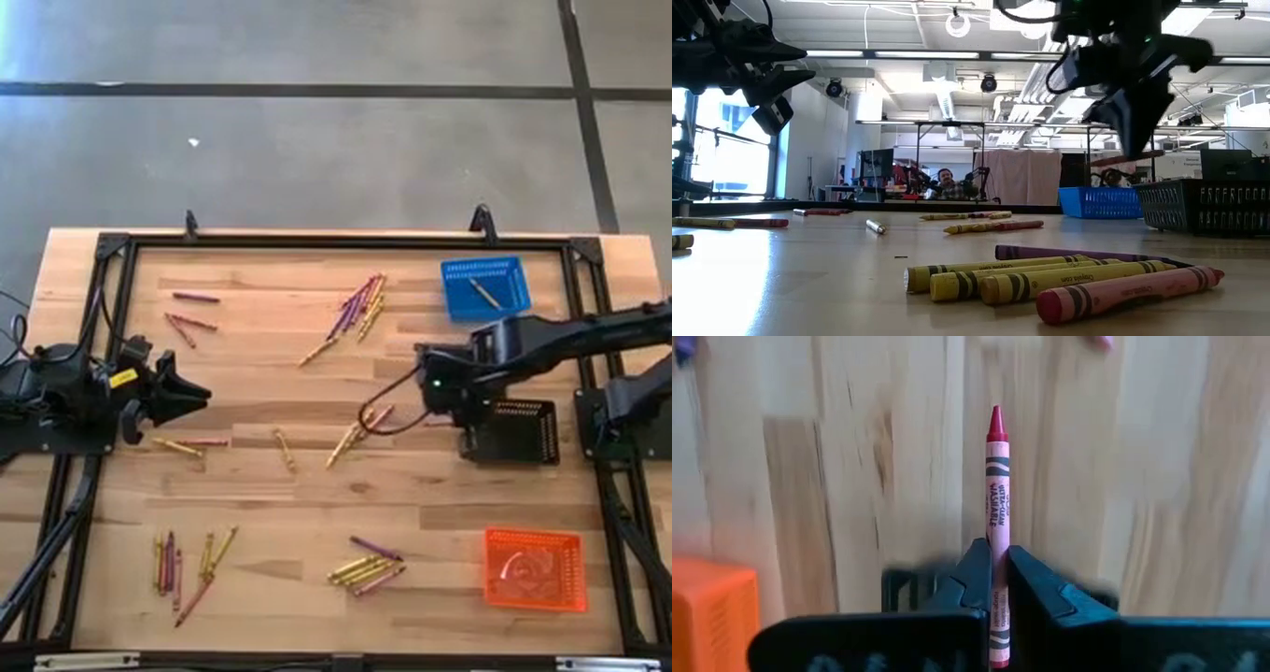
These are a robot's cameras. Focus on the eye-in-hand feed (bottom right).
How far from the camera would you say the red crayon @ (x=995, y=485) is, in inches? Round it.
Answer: It's 4 in away.
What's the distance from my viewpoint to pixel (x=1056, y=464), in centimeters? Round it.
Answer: I'd say 18 cm.
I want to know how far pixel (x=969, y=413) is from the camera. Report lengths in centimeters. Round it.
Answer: Pixel (x=969, y=413) sits about 18 cm away.
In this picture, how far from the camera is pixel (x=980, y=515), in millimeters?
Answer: 194 mm, roughly.
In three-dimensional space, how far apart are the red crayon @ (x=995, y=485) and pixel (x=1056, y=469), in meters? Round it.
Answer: Best guess: 0.09 m.
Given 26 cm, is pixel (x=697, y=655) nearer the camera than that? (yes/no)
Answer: yes
